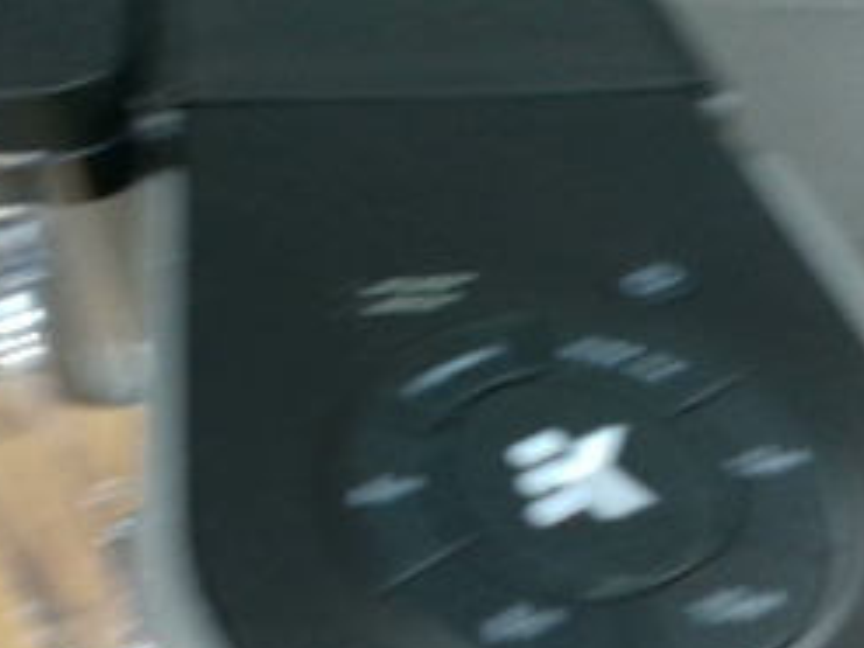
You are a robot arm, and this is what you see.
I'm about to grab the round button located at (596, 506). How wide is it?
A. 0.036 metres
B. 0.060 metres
A
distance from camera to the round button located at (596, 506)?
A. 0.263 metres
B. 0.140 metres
B
